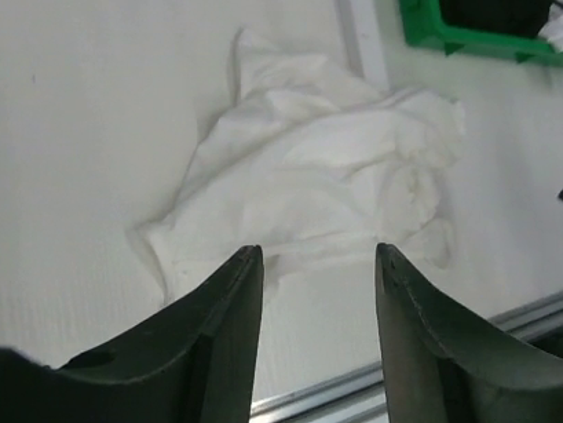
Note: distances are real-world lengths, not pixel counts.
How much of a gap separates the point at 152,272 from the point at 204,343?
351mm

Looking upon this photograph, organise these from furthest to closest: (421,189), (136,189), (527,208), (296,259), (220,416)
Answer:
1. (527,208)
2. (421,189)
3. (296,259)
4. (136,189)
5. (220,416)

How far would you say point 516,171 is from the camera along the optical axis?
2.067 ft

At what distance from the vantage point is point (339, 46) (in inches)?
21.09

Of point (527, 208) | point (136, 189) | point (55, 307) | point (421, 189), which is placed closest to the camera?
point (55, 307)

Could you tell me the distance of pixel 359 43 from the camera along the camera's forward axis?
526 mm

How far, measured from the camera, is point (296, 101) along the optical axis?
470mm

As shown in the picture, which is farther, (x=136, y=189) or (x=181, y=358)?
(x=136, y=189)

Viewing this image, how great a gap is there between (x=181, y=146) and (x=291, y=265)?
13.7 centimetres

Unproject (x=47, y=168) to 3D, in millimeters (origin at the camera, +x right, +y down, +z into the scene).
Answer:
(-169, -31, 398)

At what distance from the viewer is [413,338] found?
0.089 meters

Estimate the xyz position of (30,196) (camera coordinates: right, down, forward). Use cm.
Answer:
(-17.7, -1.1, 39.0)

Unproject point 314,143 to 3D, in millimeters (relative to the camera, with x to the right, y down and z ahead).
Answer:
(29, -60, 473)

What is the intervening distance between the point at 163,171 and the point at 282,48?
169mm

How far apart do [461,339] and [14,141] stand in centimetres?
38.4

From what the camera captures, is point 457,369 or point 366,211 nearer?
point 457,369

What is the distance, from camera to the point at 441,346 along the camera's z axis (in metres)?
0.079

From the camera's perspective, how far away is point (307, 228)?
481 mm

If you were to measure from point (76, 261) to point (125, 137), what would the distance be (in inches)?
4.00

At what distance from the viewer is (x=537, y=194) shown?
641 mm

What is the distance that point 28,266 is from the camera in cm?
38.3

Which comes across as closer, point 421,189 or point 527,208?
point 421,189

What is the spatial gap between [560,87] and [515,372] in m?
0.747
